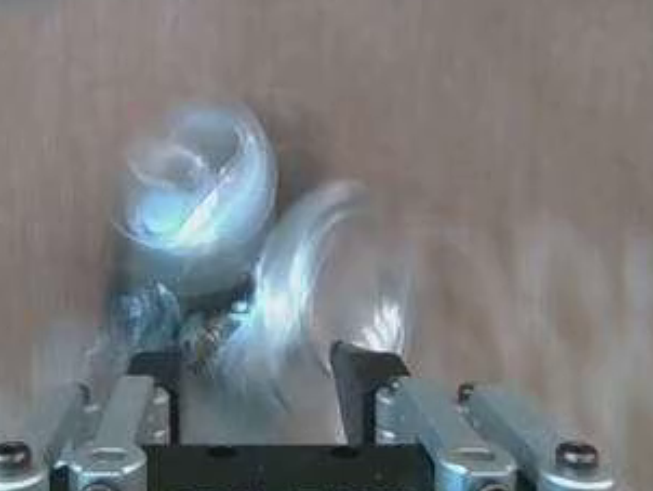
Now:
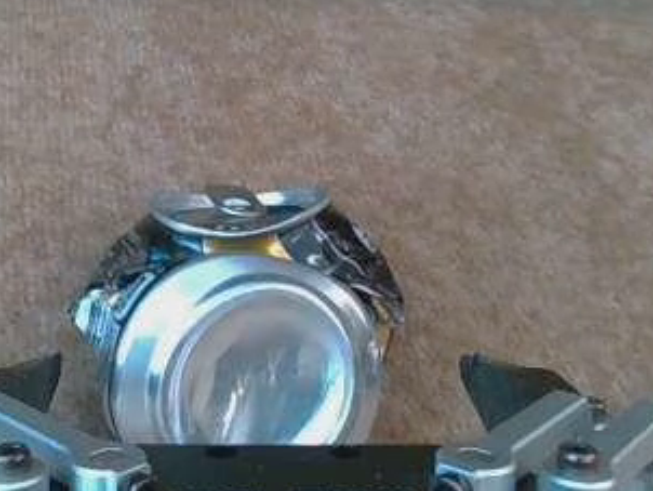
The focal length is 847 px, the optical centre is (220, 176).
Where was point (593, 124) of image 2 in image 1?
[547, 23]
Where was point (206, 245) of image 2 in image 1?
moved
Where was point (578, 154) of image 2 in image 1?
[532, 39]
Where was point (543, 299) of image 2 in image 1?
[493, 115]
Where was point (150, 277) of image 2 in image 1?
moved
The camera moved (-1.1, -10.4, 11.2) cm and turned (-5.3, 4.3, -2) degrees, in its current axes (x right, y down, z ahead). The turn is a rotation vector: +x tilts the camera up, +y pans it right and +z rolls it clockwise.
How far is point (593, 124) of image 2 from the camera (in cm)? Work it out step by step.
Match in image 1: (547, 23)
Lens distortion: small
Without the rotation = (547, 23) rotated by (5.3, -4.3, 2) degrees = (488, -44)
Disparity in y = -44 - 124 = -168 px
Pixels from centre = -44 - 176 = -220 px
Depth = (focal length * move down - pixels from centre * move ahead) / disparity = (847 * (-10.4) - (-220) * 11.2) / (-168) = (-8808.8 - (-2464)) / (-168) = -6344.8 / (-168) = 37.8 cm
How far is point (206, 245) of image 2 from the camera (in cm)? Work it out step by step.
Match in image 1: it moved, so can't triangulate
Estimated depth ≈ 22.0 cm
